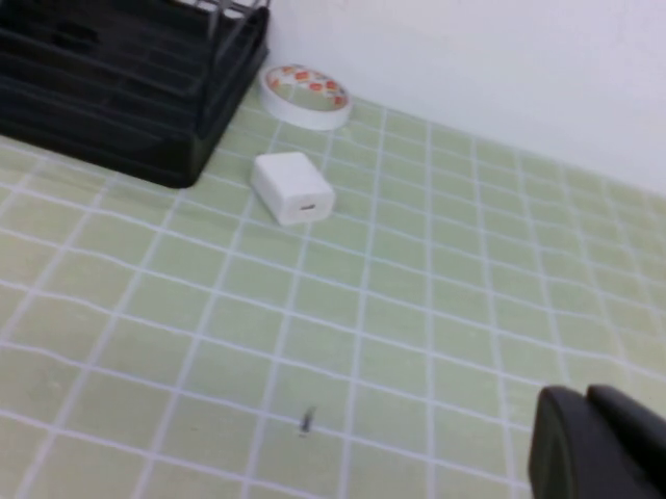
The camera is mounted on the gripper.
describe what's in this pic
A green surface with a pale grid holds a small white block-shaped object, a round white item with an orange pattern, and part of a black rack or container, with a dark gripper part at the lower right.
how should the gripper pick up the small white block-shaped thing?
Close the jaws gently on two opposite sides and lift straight up.
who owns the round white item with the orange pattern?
can't tell from a photo
Give me the direct distance from the spot at pixel (x=632, y=86) to the tape roll at (x=304, y=94). [centimetres] No need to be exact. Format: JSON
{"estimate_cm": 34}
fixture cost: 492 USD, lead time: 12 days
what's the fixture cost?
492 USD
Please give distance of the point at (x=292, y=187) from the spot at pixel (x=619, y=353). [centimetres] No need to be exact. Format: JSON
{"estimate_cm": 28}
